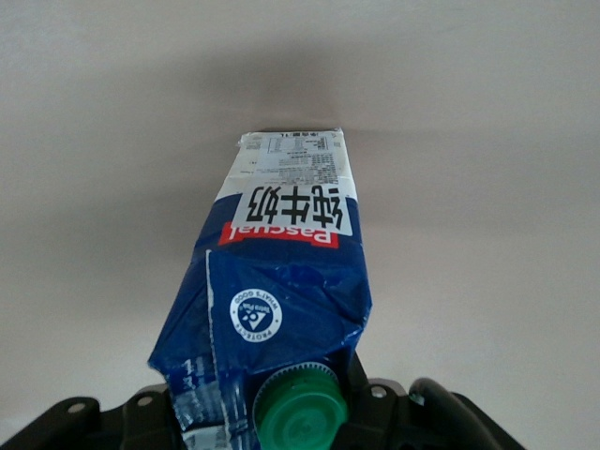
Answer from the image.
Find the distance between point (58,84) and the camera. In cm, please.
About 27.0 cm.
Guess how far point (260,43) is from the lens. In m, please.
Somewhere near 0.244 m.
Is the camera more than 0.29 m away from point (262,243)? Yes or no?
no
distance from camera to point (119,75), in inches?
Its depth is about 10.3 in.
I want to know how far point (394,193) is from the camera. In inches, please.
11.6 in.
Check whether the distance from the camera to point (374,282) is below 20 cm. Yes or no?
no
